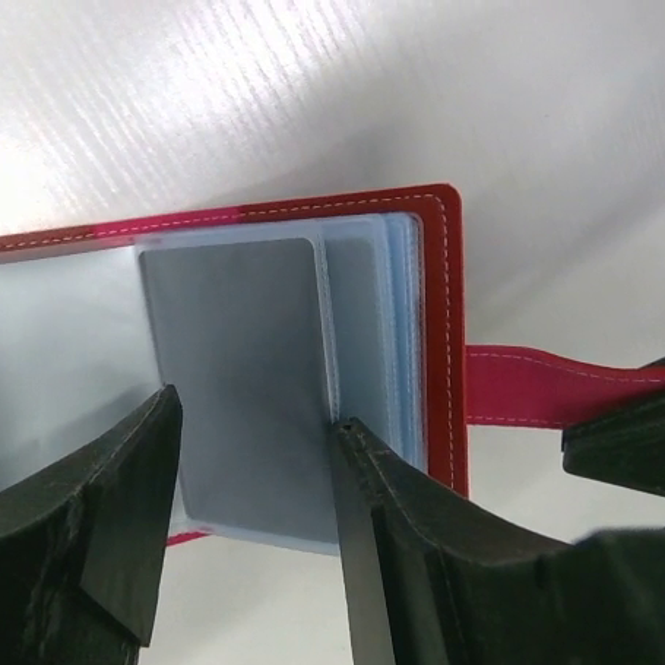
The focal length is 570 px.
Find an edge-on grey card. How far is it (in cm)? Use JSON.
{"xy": [234, 307], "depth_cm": 15.1}
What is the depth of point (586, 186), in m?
0.196
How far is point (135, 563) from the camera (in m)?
0.106
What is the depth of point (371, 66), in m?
0.168
